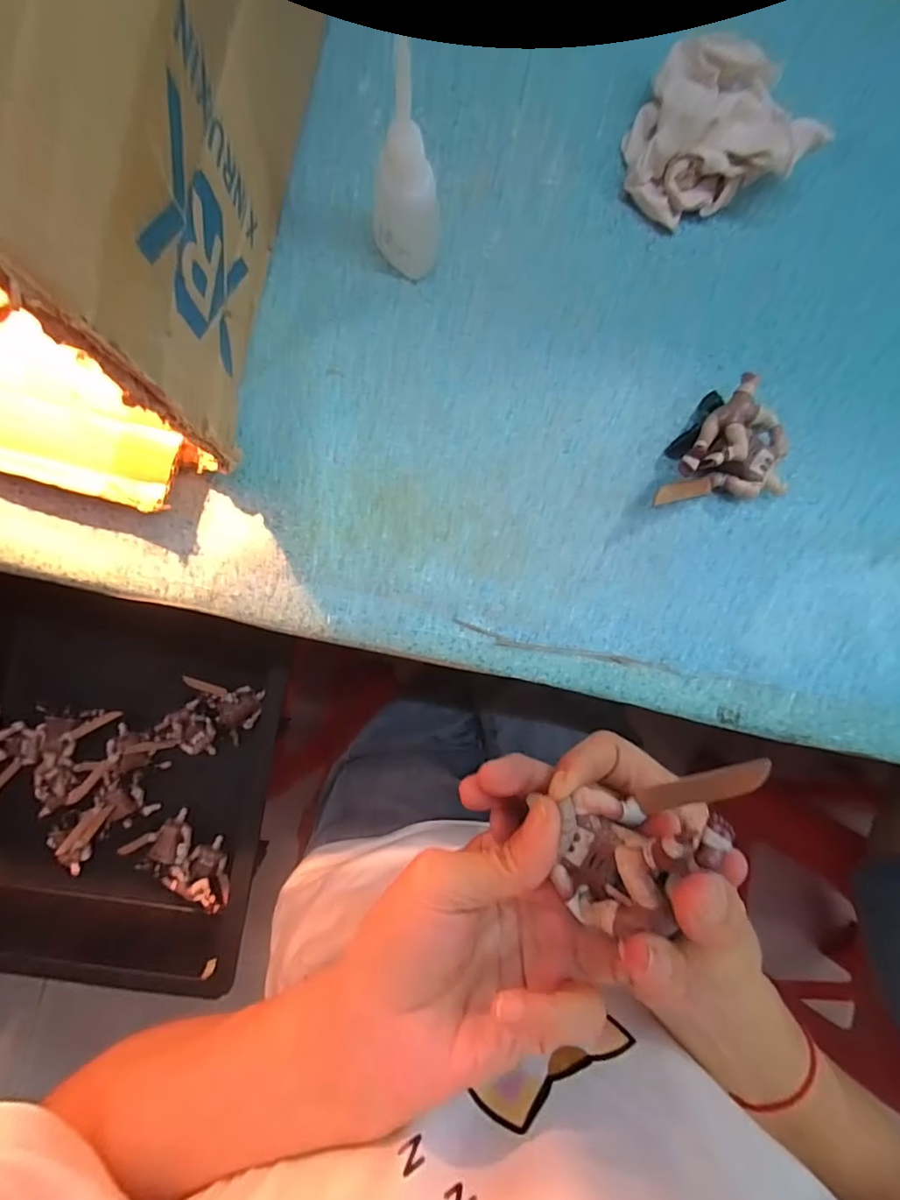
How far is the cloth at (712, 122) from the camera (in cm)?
25.4
